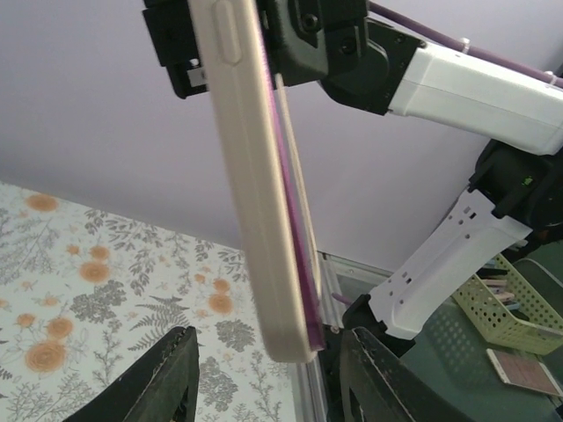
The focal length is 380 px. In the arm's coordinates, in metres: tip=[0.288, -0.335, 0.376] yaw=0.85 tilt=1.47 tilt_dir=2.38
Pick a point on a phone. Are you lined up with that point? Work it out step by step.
Phone: at (250, 105)
Where the gripper would land if lowered straight down: (271, 347)
Offset right in the image ≈ -0.025 m
Offset up in the image ≈ 0.014 m
Image right, in the arm's axes = (cos(yaw), sin(yaw)) = (cos(0.85), sin(0.85)) = (0.660, 0.751)
Image up, in the arm's axes = (-sin(yaw), cos(yaw)) = (-0.751, 0.660)
Move = offset right × image right + offset up × image up = -0.025 × (0.660, 0.751) + 0.014 × (-0.751, 0.660) = (-0.027, -0.010) m
Target = tip + move = (0.288, -0.335) + (-0.027, -0.010) = (0.261, -0.345) m
Distance to move = √((-0.027)² + (-0.010)²) = 0.029 m
Lined up (within 0.02 m)? 0.029 ≥ 0.02, so no
